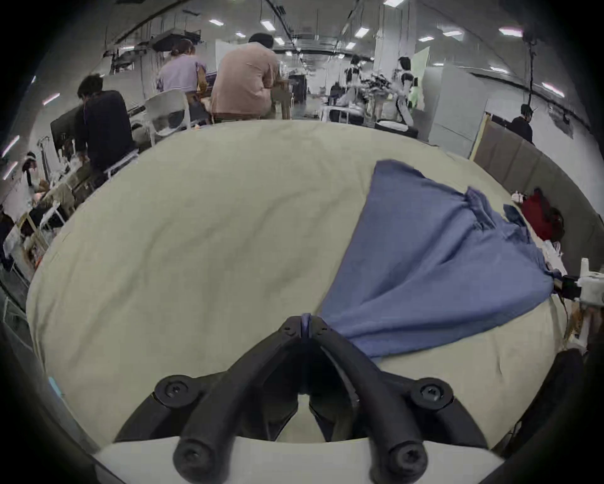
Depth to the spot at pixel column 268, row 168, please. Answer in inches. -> Around 12.8 in.
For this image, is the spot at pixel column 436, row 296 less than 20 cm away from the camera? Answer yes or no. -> yes
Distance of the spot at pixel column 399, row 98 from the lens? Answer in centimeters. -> 184.4 cm from the camera.
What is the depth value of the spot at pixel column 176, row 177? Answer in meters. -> The camera is 0.313 m from the spot at pixel column 176, row 177.
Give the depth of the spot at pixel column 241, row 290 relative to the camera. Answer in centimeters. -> Depth: 15.4 cm.
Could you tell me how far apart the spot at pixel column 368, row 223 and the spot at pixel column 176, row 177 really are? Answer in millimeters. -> Close to 392 mm.
